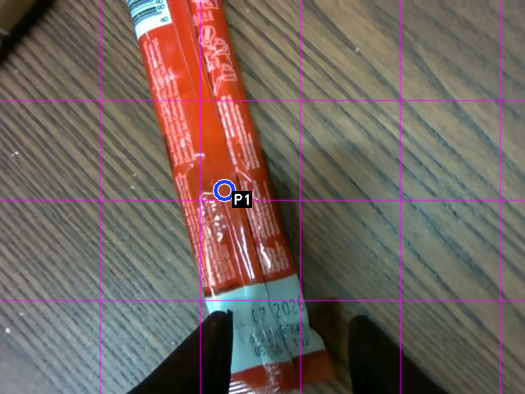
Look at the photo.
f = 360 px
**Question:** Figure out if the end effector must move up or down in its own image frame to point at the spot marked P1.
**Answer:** up

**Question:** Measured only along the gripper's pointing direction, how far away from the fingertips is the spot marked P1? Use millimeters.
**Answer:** 29

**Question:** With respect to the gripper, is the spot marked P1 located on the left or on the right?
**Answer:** left

